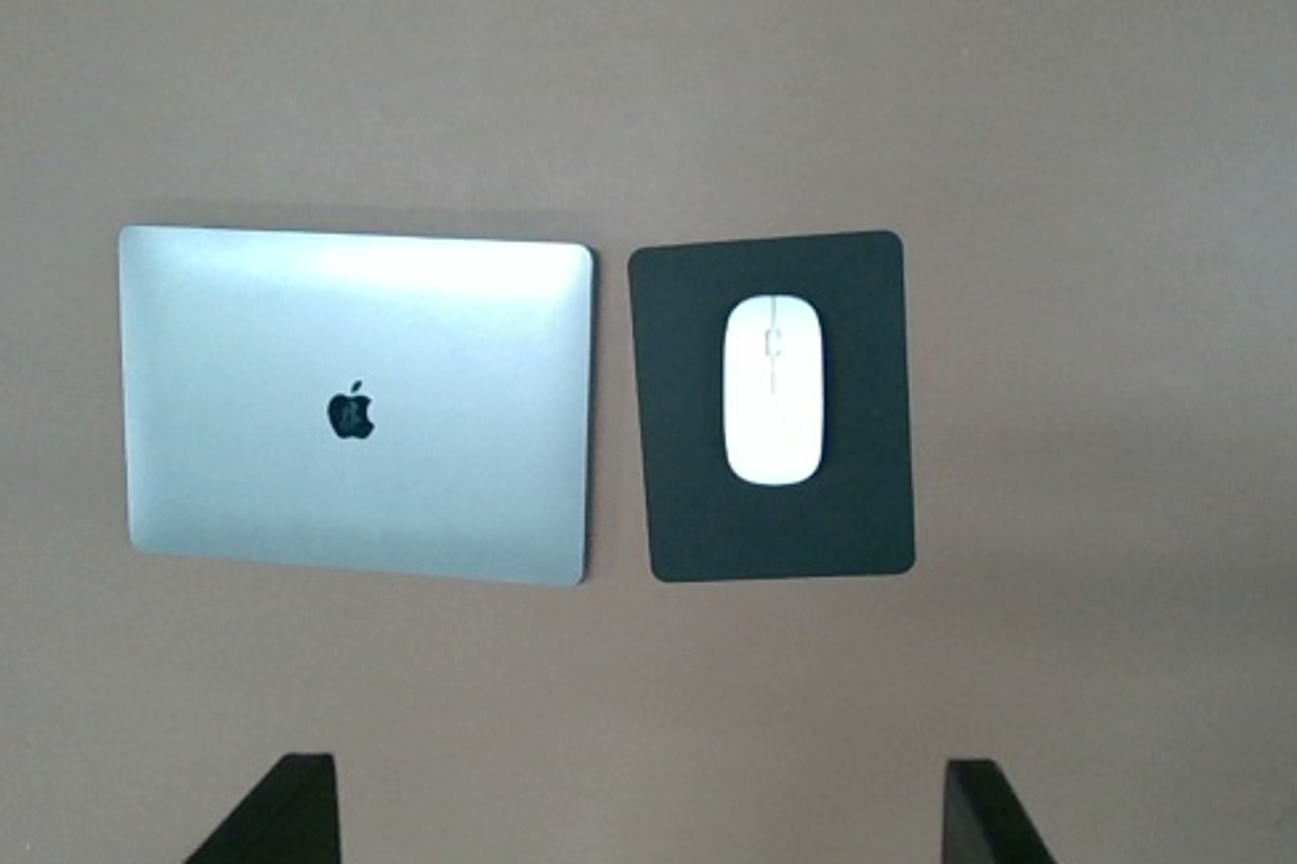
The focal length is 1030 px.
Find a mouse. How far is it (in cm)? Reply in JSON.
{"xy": [777, 360], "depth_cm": 60.8}
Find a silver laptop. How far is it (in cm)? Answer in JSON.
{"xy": [352, 400], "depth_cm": 64.4}
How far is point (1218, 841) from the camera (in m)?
0.643
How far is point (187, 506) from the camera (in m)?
0.669
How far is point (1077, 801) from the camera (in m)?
0.647
